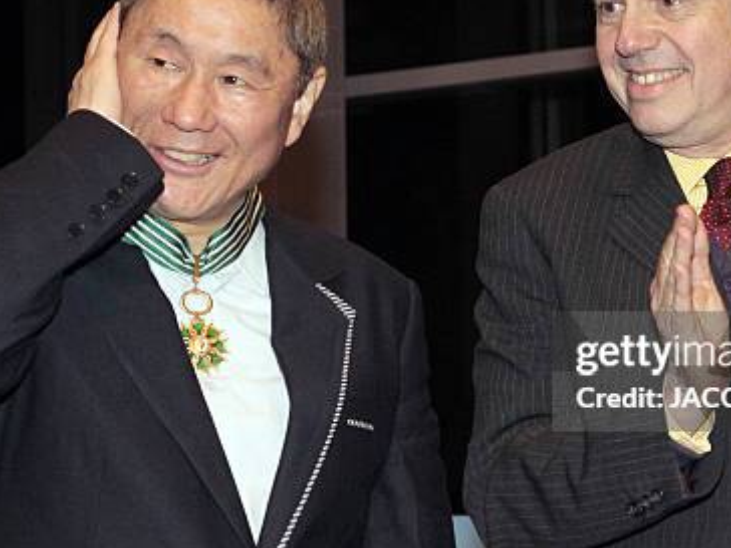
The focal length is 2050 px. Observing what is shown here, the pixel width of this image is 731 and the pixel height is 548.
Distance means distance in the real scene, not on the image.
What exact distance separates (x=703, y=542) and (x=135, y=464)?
2.39 feet

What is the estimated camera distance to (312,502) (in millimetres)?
2662

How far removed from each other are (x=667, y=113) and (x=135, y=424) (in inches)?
32.0

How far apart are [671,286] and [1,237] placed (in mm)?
806

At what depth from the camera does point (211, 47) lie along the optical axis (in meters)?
2.75

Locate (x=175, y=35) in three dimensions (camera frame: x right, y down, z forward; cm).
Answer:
(-25, -32, 275)

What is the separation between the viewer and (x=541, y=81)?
6.16 m

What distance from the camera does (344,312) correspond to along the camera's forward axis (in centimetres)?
286

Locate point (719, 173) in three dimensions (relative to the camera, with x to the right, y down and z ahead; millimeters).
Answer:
(482, -136, 2773)

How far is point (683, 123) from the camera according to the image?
2740 mm

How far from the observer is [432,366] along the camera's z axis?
6458 mm

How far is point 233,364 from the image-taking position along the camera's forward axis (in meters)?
2.73

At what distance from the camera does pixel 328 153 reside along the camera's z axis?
6.26 metres

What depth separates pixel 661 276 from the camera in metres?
2.49

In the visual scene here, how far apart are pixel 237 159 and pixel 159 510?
20.2 inches

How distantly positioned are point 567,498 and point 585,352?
21 centimetres

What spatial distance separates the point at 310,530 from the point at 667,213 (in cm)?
64

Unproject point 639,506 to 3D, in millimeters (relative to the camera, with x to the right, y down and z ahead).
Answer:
(337, 287, 2522)
